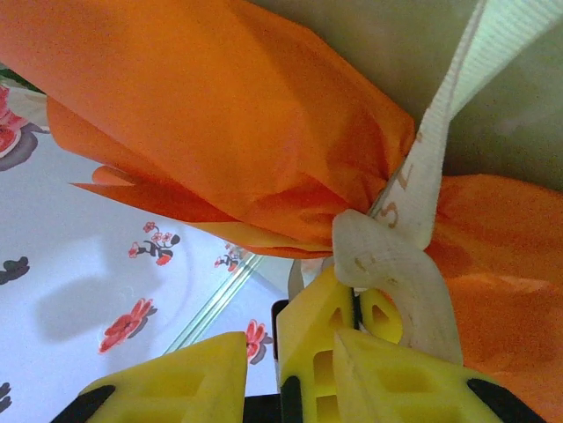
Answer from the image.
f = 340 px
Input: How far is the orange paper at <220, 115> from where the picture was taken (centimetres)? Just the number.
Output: 10.4
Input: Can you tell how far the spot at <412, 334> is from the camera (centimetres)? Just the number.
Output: 8.9
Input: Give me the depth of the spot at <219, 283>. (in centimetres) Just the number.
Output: 81.7
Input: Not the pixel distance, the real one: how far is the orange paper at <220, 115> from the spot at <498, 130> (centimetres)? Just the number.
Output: 8.0
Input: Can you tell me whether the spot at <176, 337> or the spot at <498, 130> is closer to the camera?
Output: spot at <498, 130>
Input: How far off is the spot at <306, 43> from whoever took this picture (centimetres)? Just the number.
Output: 9.9
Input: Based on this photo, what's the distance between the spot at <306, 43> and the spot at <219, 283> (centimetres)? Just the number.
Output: 76.7
